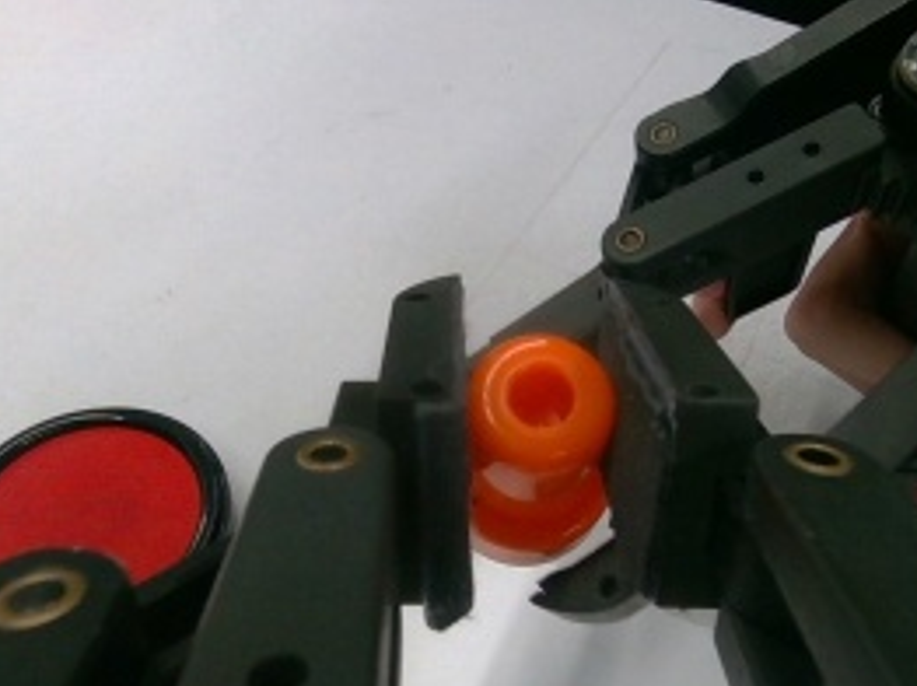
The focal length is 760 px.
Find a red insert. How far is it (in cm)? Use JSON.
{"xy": [99, 491], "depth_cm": 19.2}
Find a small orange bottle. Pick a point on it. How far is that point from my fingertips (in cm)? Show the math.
Where the fingertips would meet: pixel (513, 383), depth ≈ 10.8 cm
Small orange bottle: pixel (544, 407), depth ≈ 10.9 cm
Forward = object depth − fingertip depth = 10.9 − 10.8 = 0.1 cm
Right of the fingertips ≈ 0.5 cm
Down from the fingertips ≈ 0.3 cm
Total distance = √(forward² + right² + down²) = √(0.1² + 0.5² + 0.3²) = 0.6 cm
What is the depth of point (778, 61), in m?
0.139
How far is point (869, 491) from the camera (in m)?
0.073
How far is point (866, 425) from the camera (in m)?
0.114
